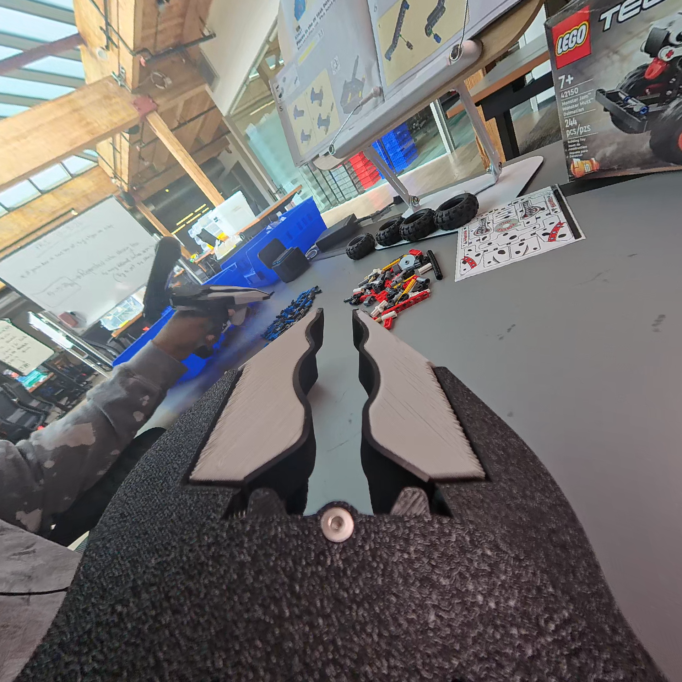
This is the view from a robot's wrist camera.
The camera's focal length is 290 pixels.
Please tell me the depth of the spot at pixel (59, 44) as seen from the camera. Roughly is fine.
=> 154 inches
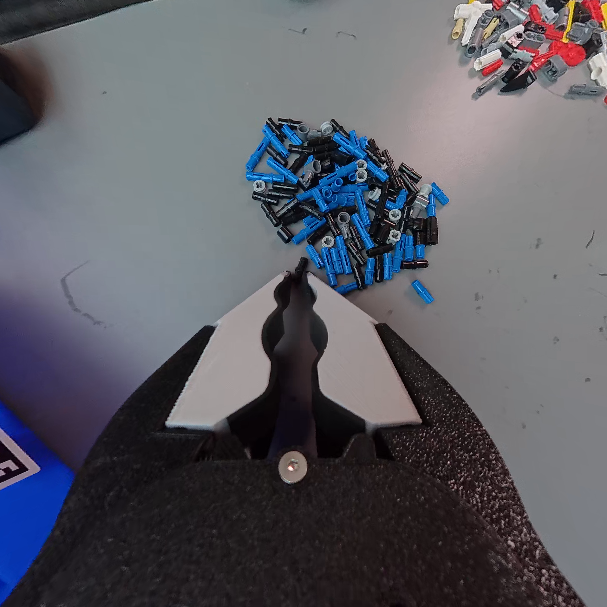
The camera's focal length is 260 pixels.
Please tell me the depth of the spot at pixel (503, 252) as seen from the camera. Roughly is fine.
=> 6 inches
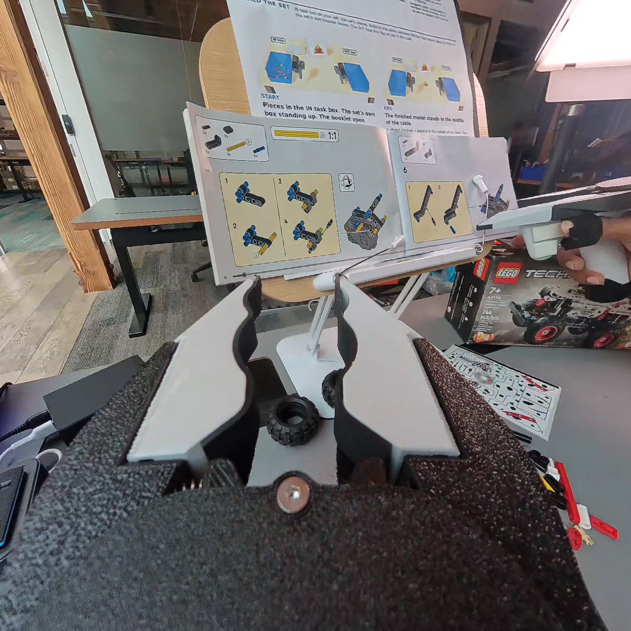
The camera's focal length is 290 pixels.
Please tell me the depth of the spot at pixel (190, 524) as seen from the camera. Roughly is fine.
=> 2 inches
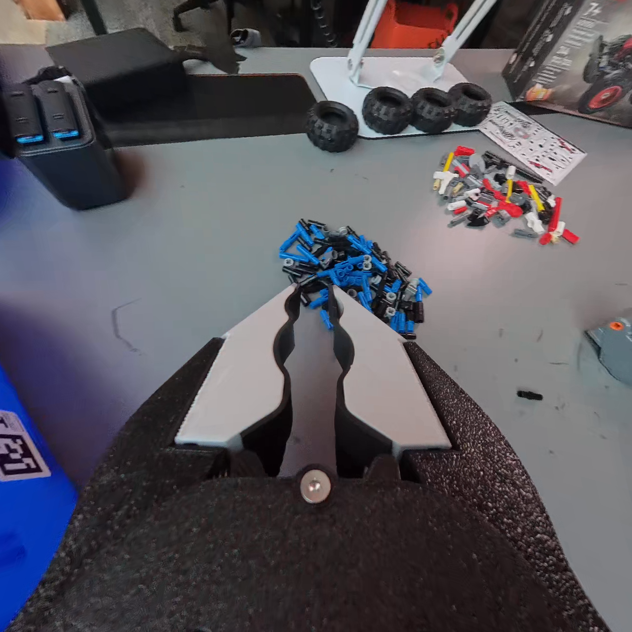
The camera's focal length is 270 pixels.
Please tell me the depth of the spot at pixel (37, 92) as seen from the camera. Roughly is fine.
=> 7 inches
